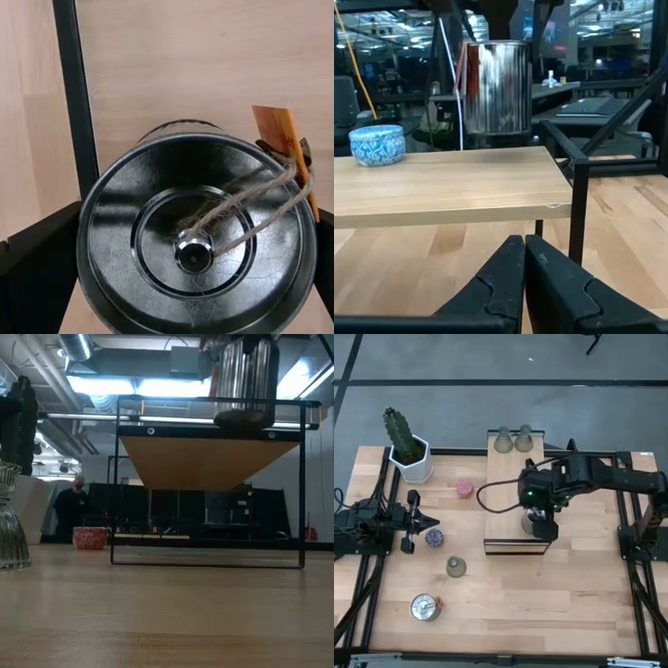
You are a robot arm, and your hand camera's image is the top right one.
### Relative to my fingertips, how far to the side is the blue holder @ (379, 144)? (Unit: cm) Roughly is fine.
Left by 14 centimetres.

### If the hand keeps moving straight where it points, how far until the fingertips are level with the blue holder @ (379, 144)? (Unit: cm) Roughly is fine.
27 centimetres.

